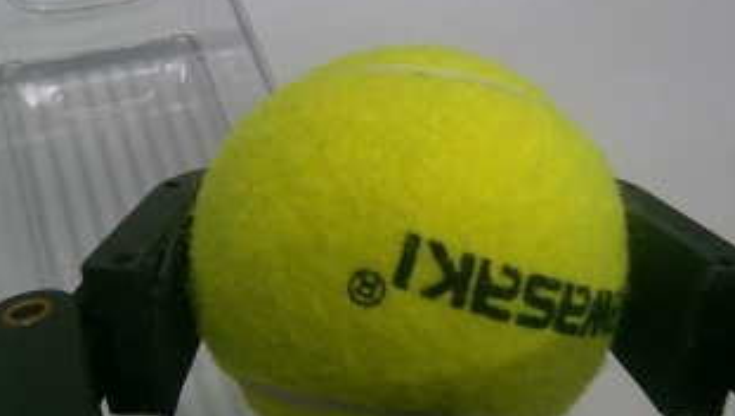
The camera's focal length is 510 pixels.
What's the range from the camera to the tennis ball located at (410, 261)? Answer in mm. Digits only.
48

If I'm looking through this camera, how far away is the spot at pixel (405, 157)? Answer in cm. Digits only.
4.8

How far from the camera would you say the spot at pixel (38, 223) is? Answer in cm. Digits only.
20.9

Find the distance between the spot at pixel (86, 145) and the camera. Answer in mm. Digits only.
227

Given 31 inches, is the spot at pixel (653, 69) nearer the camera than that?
Yep

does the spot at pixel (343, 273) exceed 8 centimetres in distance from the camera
Nope

